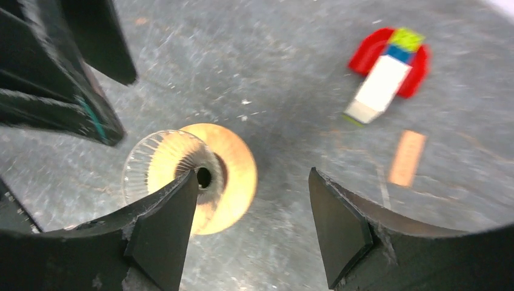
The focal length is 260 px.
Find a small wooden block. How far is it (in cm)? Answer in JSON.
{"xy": [411, 145], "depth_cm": 34.7}
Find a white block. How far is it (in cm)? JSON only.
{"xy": [382, 83], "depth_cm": 30.1}
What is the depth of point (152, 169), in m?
0.29
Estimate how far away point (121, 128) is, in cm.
16.1
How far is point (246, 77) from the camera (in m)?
0.40
